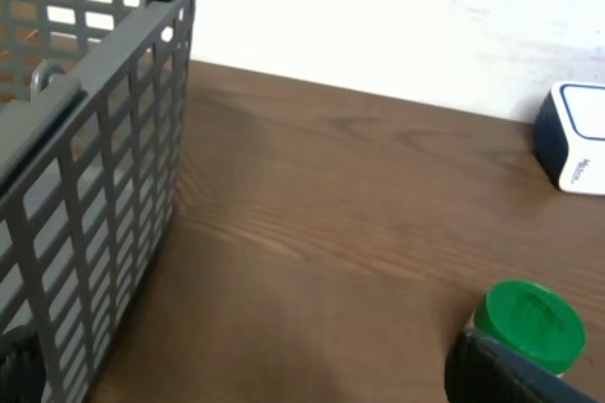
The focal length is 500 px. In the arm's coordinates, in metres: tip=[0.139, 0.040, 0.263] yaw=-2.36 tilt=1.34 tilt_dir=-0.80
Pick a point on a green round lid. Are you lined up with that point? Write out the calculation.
Green round lid: at (532, 321)
Going straight down, the gripper lands: below the image
Gap right in the image ~ 0.218 m
Gap up in the image ~ 0.153 m
Image right, in the arm's axes = (cos(yaw), sin(yaw)) = (cos(-2.36), sin(-2.36)) = (-0.710, -0.704)
Image up, in the arm's axes = (-sin(yaw), cos(yaw)) = (0.704, -0.710)
Move = gap right * image right + gap up * image up = 0.218 * (-0.710, -0.704) + 0.153 * (0.704, -0.710) = (-0.047, -0.262) m
Target = tip + move = (0.139, 0.040) + (-0.047, -0.262) = (0.092, -0.222) m
Distance to move = sqrt((-0.047)**2 + (-0.262)**2) = 0.266 m
Lined up (within 0.02 m)? 0.266 >= 0.02, so no
